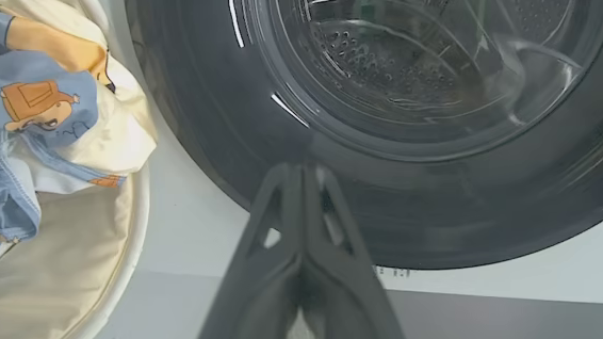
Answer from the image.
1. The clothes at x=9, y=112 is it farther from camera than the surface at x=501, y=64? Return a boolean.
False
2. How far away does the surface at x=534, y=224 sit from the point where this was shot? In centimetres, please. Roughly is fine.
That's 45 cm.
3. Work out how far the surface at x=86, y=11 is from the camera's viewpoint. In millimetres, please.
It's roughly 430 mm from the lens.
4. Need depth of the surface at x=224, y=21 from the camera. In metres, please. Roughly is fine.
Approximately 0.45 m.
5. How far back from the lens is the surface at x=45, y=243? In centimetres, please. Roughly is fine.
50 cm from the camera.
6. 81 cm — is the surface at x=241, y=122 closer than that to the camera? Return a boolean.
True
